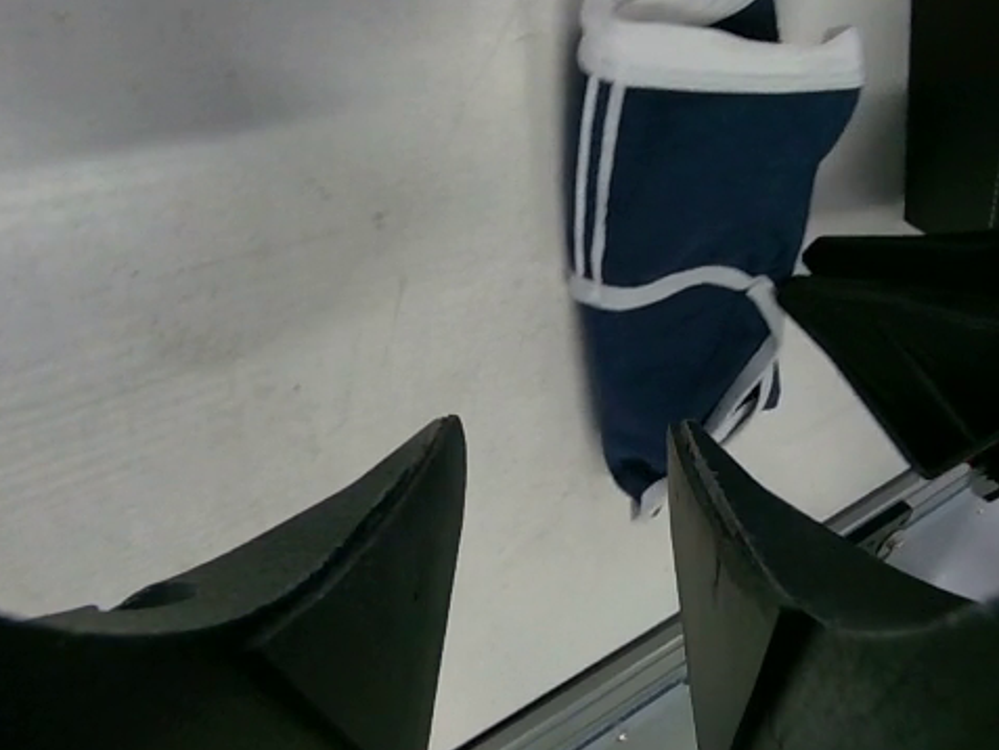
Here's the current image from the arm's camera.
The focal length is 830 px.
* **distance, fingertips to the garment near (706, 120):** 4.5 inches
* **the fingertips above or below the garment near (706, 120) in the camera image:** below
